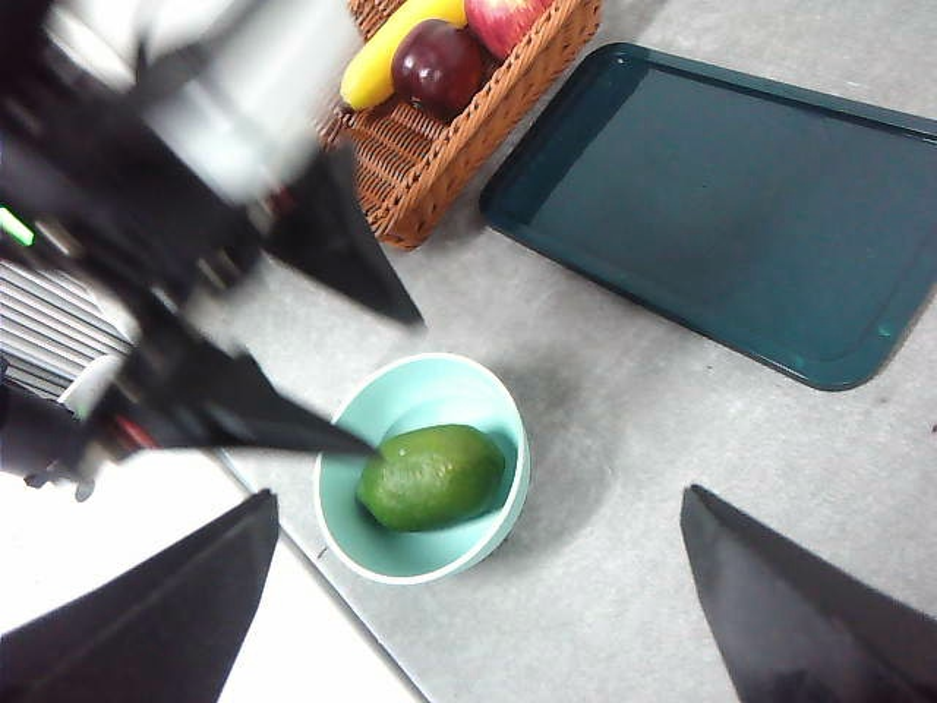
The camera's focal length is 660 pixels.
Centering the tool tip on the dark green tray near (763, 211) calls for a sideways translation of 16.1 cm to the right.
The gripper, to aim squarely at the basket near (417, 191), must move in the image up.
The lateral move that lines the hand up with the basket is 3.9 cm to the left.
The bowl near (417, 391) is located 26.5 cm from the end effector's fingertips.
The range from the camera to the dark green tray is 37.7 cm.
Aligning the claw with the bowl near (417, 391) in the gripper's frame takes 3.7 cm to the left and 9.1 cm down.
